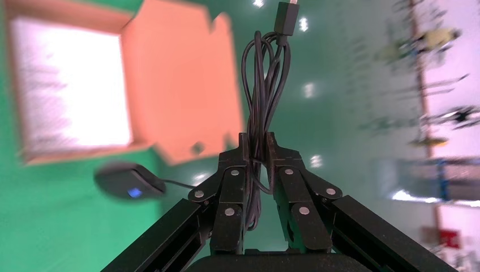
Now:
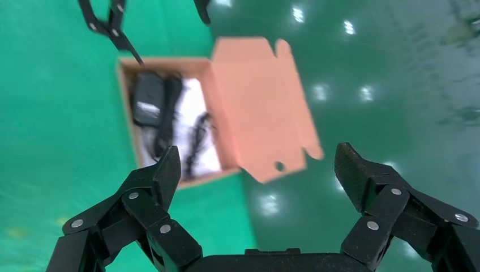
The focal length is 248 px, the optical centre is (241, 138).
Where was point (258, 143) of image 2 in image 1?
[178, 120]
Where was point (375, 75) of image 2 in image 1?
[313, 73]
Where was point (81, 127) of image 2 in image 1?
out of view
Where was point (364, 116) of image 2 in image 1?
[296, 111]
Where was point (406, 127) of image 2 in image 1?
[331, 128]
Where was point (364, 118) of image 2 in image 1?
[295, 113]
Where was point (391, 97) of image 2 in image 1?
[324, 98]
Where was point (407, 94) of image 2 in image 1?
[338, 97]
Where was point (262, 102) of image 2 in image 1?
[190, 77]
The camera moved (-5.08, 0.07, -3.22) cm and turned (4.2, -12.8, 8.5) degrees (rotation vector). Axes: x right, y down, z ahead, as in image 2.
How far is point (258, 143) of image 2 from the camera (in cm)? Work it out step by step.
Match in image 1: (178, 120)
Lens distortion: small
Corrected for the turn = (178, 120) rotated by (-4.2, 12.8, -8.5) degrees = (234, 144)
Disparity in x = 234 - 258 = -24 px
Pixels from centre = 234 - 241 = -7 px
Depth = (focal length * move right - pixels from centre * move ahead) / disparity = (248 * (-5.08) - (-7) * (-3.22)) / (-24) = (-1259.84 - 22.54) / (-24) = -1282.38 / (-24) = 53.4 cm
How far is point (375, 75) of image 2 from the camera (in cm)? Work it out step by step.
Match in image 1: (313, 73)
Lens distortion: small
Corrected for the turn = (313, 73) rotated by (-4.2, 12.8, -8.5) degrees = (366, 72)
Disparity in x = 366 - 375 = -9 px, too small to triangulate
Depth: about 86.0 cm
